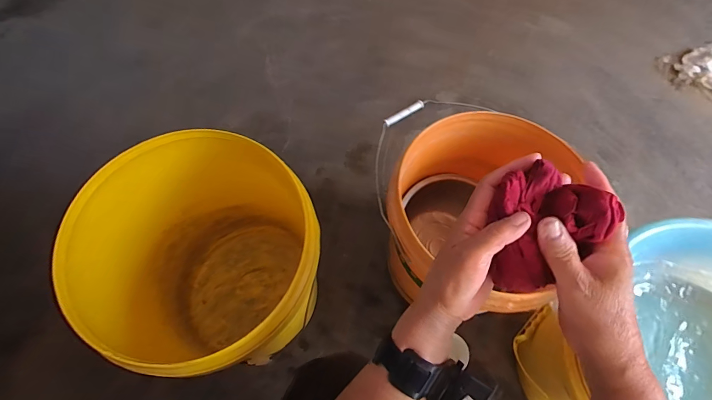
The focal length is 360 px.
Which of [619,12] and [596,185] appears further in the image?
[619,12]

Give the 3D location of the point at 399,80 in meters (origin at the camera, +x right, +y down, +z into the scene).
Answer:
(0.124, -0.341, 1.022)

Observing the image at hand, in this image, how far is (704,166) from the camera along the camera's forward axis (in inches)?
36.56

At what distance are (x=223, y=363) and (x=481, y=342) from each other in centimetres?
56.7

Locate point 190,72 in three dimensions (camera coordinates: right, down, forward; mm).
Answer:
(-476, -367, 1028)

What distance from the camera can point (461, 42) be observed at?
1094mm

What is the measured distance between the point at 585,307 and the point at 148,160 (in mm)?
563

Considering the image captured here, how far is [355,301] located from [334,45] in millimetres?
745

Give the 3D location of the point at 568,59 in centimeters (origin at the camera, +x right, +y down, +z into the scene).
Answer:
(64.9, -42.9, 108.8)

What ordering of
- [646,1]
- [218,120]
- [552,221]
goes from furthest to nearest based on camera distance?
[646,1], [218,120], [552,221]

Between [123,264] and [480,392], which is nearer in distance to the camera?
[480,392]

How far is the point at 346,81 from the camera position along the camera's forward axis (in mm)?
1013

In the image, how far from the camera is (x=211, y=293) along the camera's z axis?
77.4 cm

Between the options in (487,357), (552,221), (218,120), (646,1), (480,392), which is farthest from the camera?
(646,1)

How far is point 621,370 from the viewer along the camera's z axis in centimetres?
25.5

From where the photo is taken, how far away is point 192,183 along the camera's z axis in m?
0.633

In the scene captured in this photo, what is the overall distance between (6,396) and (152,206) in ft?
2.110

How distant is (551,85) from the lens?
1.054 meters

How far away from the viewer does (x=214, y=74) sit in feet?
3.469

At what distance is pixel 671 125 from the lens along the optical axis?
97.7 centimetres

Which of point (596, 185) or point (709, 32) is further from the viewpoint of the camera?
point (709, 32)

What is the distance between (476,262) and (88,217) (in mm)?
510

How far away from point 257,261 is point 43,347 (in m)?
0.536
